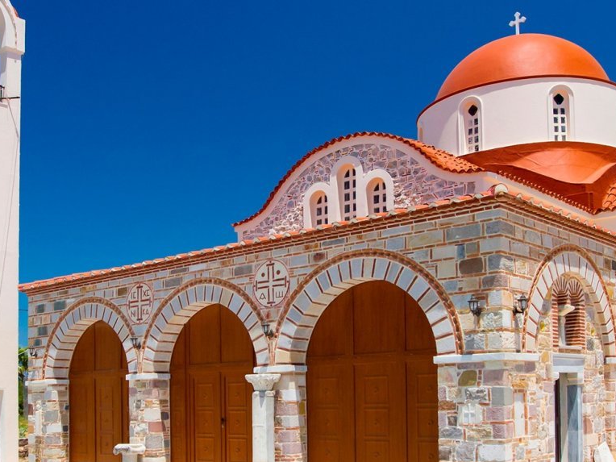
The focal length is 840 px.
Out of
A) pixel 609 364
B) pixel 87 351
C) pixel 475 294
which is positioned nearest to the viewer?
pixel 475 294

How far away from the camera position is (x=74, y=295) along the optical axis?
1380cm

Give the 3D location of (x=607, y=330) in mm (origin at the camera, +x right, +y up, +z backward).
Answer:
(3826, -1268, -10756)

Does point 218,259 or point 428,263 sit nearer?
point 428,263

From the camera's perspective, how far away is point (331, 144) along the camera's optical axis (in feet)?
49.1

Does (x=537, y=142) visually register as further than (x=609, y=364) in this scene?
Yes

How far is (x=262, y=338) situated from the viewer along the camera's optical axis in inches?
423

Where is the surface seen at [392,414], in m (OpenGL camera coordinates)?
(1.00, -2.18, -9.99)

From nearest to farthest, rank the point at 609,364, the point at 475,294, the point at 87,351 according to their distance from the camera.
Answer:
the point at 475,294, the point at 609,364, the point at 87,351

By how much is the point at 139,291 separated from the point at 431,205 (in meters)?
5.39

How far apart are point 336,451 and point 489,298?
3.11 meters

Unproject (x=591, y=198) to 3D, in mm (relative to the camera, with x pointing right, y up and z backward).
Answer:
(5042, 573, -15019)

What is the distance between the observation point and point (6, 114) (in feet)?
53.7

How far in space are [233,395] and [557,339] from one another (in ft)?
15.0

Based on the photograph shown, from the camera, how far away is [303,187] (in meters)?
15.4

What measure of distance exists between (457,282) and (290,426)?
3020mm

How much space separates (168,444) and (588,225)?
668 cm

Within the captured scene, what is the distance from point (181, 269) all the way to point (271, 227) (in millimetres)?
4165

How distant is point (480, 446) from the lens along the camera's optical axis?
8499 millimetres

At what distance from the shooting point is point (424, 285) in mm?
9224

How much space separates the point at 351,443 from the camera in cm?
1030

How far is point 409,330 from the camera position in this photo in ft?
32.9
